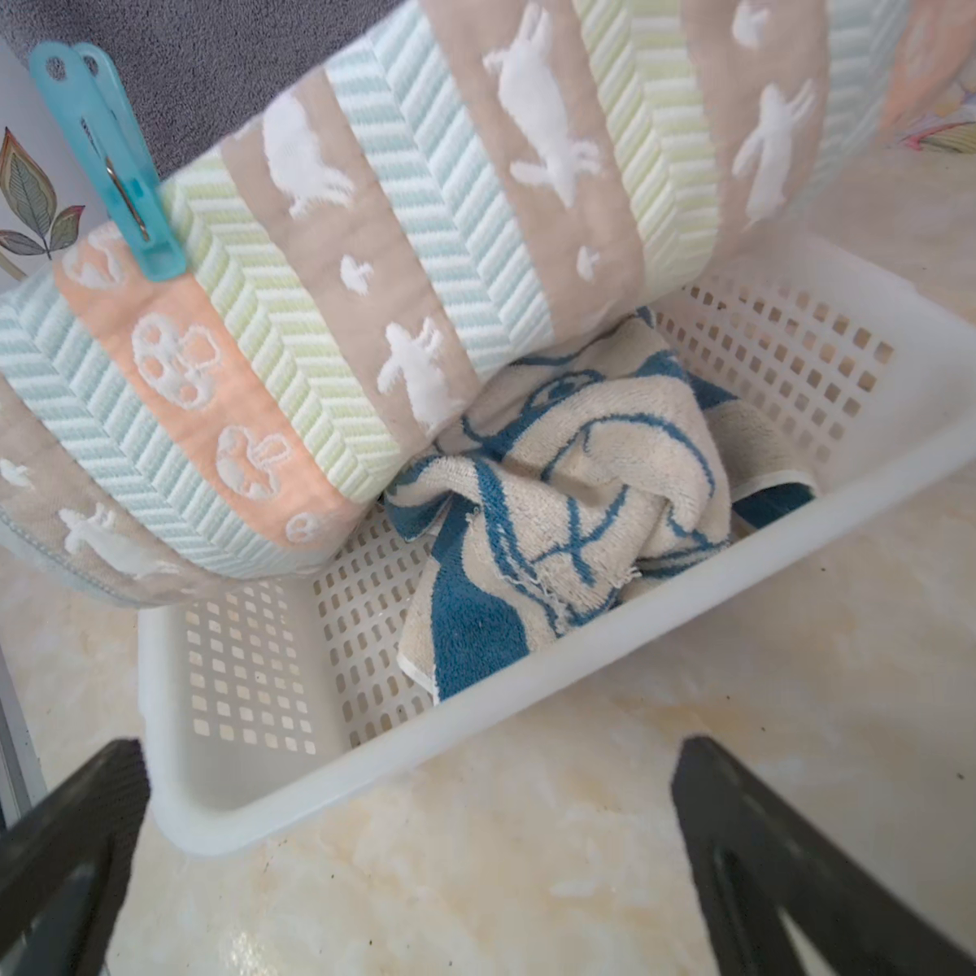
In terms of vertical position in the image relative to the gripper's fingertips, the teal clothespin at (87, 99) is further up.
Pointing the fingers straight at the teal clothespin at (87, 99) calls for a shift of 84 millimeters to the left and 104 millimeters up.
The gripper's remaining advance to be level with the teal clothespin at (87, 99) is 102 millimeters.
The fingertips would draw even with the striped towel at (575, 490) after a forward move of 130 millimeters.
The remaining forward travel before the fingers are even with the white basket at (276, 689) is 144 millimeters.
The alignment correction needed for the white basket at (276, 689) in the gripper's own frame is 70 millimeters to the left and 135 millimeters down.
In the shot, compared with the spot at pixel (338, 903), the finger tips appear higher.
